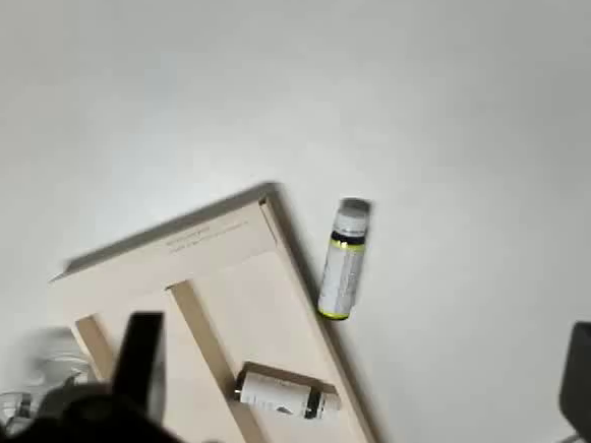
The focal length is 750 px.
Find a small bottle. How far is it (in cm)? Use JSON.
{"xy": [345, 254], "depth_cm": 52.6}
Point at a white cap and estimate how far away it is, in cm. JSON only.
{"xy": [354, 208], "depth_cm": 52.0}
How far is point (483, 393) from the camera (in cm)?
55.1
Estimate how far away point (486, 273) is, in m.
0.518
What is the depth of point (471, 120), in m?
0.482
